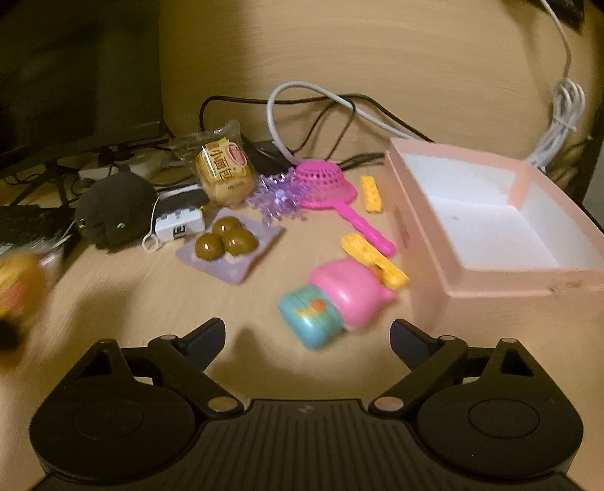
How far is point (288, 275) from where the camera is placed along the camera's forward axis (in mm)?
220

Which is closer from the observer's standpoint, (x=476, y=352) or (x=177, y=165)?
(x=476, y=352)

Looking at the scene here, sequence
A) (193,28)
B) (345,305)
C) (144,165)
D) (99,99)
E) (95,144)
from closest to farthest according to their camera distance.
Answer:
(345,305) → (99,99) → (95,144) → (193,28) → (144,165)

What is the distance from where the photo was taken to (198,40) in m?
0.291

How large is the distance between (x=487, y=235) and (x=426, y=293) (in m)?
0.147

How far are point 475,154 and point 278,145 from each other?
0.723 ft

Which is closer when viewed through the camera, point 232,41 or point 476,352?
point 476,352

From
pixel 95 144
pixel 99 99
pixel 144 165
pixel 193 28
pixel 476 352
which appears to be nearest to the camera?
pixel 476 352

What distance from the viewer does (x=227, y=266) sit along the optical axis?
22.5 cm

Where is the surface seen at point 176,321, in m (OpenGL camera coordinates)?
(-0.092, -0.055, -0.187)

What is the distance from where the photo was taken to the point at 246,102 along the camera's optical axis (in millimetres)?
318

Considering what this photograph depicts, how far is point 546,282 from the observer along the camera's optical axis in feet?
0.416

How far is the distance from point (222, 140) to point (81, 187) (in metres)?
0.310

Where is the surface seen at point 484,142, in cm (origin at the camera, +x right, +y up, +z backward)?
(25.4, 14.7, -31.6)

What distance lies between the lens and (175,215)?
9.97 inches

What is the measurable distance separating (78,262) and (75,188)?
0.231 meters

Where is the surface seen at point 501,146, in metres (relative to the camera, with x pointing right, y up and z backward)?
(0.284, 0.145, -0.312)

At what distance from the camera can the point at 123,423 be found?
4.0cm

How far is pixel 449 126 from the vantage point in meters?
0.317

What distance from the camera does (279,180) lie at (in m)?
0.287

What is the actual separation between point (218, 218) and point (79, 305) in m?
0.162

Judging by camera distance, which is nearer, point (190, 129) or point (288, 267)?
point (288, 267)

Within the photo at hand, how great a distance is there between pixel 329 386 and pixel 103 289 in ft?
0.690
